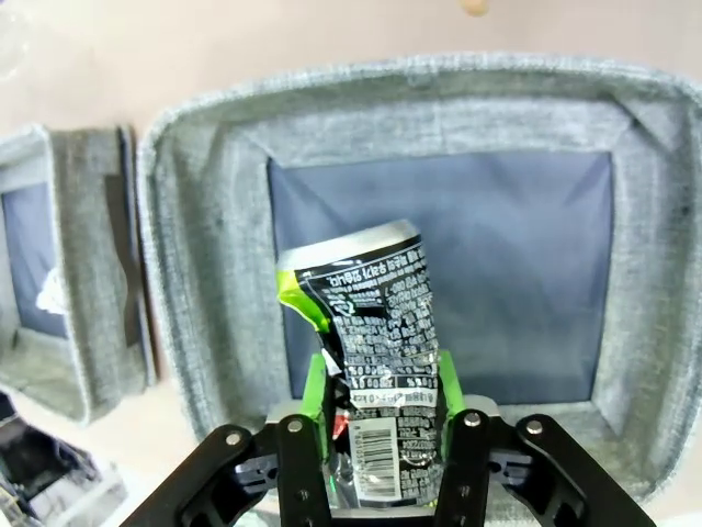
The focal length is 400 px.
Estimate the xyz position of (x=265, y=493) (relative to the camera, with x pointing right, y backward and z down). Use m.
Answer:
(-0.024, -0.104, 0.064)

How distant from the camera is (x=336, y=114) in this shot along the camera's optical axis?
21.8 centimetres

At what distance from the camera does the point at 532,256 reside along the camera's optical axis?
21.4 cm

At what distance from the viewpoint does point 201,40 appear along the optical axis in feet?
0.80

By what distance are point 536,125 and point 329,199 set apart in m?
0.13

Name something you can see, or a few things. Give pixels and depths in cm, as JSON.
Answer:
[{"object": "dark black-silver crushed can", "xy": [369, 331], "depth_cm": 11.7}]

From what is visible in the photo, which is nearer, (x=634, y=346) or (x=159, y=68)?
(x=634, y=346)

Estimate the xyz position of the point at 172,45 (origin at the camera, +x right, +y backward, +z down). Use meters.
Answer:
(-0.132, -0.248, -0.170)

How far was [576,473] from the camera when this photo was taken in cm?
7.7

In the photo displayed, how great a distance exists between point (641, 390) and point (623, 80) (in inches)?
6.83

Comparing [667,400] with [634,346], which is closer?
[667,400]

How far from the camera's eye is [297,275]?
0.378 ft

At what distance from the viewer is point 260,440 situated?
10.4cm

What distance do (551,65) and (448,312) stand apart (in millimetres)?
149

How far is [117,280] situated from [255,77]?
0.567 ft

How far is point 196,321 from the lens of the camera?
0.22 metres

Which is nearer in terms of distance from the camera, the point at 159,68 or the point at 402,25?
the point at 402,25

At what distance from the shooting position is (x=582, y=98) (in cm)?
17.4
